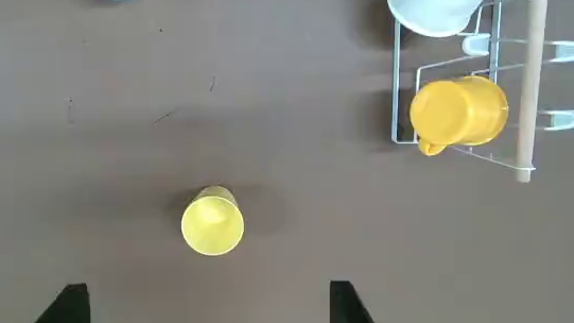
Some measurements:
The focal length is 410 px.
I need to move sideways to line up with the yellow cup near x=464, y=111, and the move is 22.7 cm to the right.
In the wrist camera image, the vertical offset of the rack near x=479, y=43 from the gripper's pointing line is 11.9 cm up.
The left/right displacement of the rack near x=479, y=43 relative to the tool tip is 24.1 cm to the right.
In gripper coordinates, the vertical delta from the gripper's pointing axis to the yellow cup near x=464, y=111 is 5.4 cm up.
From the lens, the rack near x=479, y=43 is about 39.1 cm away.
